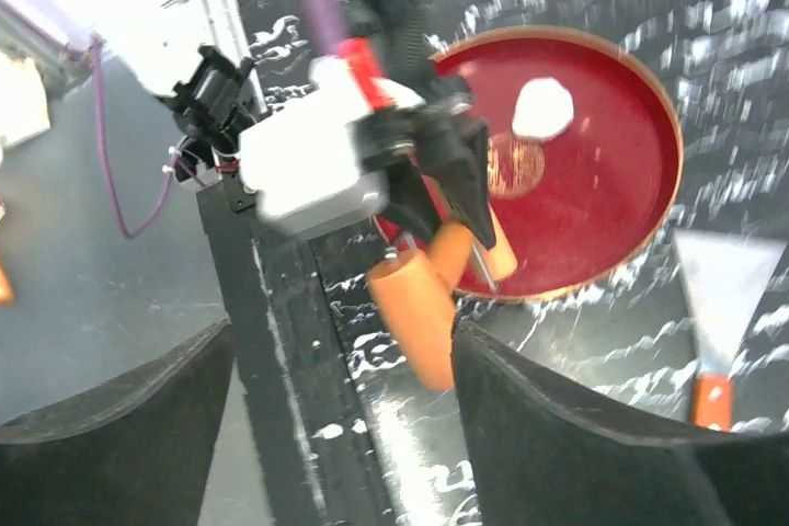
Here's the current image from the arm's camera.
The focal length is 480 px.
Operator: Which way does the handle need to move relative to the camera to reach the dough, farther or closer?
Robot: Farther
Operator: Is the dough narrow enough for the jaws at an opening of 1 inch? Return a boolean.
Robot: False
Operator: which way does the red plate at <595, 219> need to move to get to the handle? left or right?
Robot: Left
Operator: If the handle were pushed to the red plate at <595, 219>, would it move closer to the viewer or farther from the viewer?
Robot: Farther
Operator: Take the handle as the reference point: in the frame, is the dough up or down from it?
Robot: Up
